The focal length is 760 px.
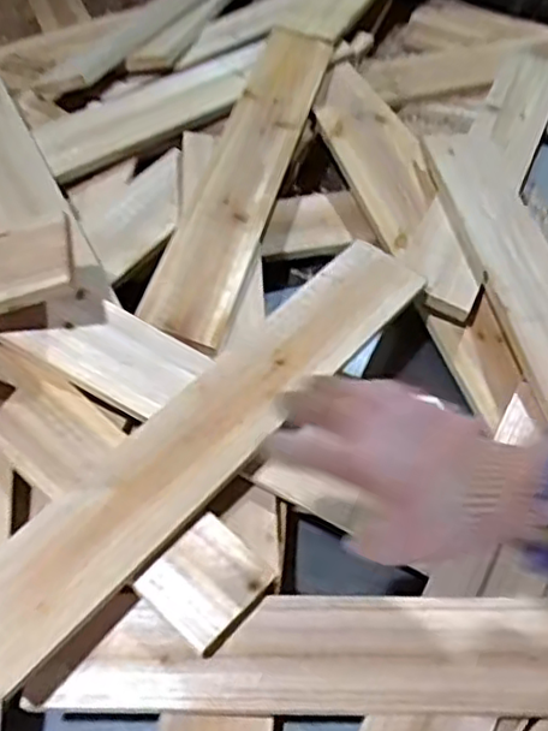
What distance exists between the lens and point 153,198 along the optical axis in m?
0.800

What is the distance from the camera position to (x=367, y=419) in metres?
0.495

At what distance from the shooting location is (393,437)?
19.09 inches

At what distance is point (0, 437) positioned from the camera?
574 mm

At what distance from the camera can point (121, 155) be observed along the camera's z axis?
84.1cm

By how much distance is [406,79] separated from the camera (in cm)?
103.4

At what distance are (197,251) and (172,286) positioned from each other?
0.178 feet

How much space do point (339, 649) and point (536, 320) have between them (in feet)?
1.186

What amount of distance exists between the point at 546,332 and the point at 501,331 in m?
0.039

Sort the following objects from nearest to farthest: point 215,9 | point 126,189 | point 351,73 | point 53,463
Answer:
1. point 53,463
2. point 126,189
3. point 351,73
4. point 215,9

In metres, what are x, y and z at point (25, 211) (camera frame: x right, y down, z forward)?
(-0.233, -0.145, 0.711)

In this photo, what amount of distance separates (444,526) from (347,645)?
129mm

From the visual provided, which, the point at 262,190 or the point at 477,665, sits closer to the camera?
the point at 477,665

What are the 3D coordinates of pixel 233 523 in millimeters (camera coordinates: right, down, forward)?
(-32, 123, 588)

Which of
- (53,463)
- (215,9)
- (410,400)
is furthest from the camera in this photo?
(215,9)

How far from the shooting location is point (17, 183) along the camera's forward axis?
2.392ft

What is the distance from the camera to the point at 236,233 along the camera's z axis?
2.428 ft

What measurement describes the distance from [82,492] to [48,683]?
0.131 meters

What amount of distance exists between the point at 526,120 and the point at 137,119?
457 mm

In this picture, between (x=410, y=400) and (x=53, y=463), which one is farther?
(x=53, y=463)

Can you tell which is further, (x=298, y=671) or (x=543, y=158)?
(x=543, y=158)

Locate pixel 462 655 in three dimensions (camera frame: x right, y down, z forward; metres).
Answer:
(0.130, 0.201, 0.523)

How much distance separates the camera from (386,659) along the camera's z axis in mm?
523
